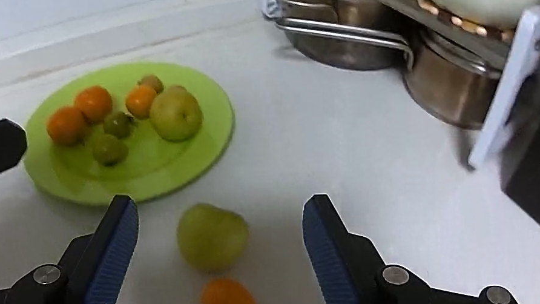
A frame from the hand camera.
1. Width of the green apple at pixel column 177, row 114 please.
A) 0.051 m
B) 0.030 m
A) 0.051 m
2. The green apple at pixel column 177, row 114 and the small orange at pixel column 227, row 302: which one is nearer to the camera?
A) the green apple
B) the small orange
B) the small orange
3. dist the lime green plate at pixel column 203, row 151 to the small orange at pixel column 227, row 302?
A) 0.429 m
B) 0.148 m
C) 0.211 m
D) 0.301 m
B) 0.148 m
